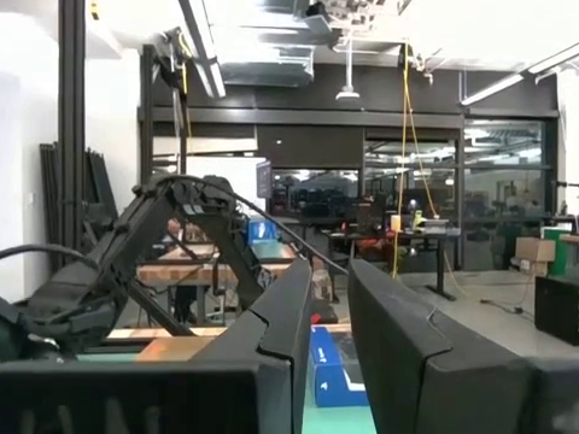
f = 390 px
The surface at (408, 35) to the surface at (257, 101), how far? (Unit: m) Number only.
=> 1.73
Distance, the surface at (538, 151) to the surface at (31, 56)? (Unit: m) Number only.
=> 5.65
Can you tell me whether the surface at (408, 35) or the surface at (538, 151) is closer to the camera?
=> surface at (408, 35)
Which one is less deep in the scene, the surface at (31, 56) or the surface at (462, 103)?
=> surface at (31, 56)
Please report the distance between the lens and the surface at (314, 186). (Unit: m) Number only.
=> 4.44
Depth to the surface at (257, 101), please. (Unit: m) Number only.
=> 4.43
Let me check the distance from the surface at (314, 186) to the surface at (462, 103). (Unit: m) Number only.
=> 2.12
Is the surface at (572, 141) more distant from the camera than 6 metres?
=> no
